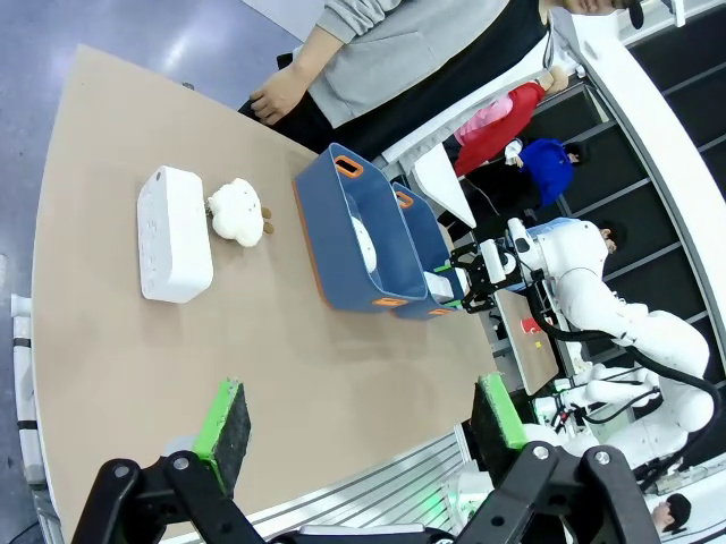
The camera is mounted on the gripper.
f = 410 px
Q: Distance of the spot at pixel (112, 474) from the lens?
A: 8.1 cm.
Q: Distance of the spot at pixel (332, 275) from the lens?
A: 61.8 cm.
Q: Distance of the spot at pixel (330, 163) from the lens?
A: 63.7 cm.
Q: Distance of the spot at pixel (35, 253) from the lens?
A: 29.2 cm.
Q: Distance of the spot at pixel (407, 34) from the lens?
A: 69.4 cm.
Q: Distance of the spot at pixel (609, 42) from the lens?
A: 407.9 cm.
